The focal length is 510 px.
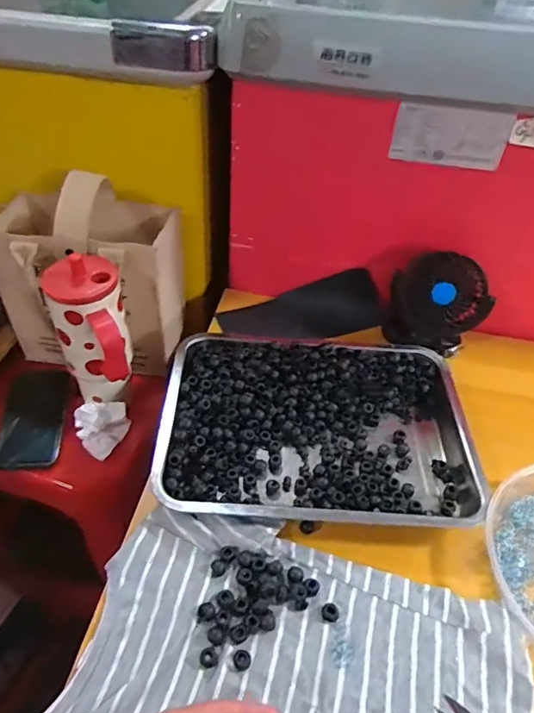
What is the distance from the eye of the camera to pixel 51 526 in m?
0.799

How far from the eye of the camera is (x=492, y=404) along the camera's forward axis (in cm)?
65.1

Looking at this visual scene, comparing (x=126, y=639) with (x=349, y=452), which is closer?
(x=126, y=639)

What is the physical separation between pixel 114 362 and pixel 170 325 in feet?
0.536

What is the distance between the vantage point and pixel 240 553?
49.1 cm

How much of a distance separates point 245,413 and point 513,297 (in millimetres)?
407

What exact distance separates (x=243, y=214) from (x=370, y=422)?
13.14 inches

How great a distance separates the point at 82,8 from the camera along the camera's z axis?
1.096 m

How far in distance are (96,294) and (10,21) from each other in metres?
0.636

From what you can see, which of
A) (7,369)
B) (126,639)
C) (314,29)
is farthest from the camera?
(7,369)

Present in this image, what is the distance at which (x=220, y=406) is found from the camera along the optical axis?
1.922 ft

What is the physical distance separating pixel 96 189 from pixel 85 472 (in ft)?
1.183

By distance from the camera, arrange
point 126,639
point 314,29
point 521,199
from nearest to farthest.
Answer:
point 126,639 < point 314,29 < point 521,199

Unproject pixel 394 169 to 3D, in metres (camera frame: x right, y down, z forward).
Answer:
(0.157, -0.231, 0.638)

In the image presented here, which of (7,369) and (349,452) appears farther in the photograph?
(7,369)

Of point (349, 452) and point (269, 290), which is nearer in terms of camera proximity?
point (349, 452)

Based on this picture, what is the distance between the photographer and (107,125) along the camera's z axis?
1361 mm

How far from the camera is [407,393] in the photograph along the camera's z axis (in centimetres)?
64.9

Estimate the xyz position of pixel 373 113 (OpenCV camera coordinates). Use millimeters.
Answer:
(122, -280, 595)

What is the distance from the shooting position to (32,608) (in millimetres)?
766

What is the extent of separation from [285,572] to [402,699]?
5.40 inches

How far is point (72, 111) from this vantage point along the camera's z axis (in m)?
1.283

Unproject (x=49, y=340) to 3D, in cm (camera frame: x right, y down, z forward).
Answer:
(-32.6, -2.3, 75.3)
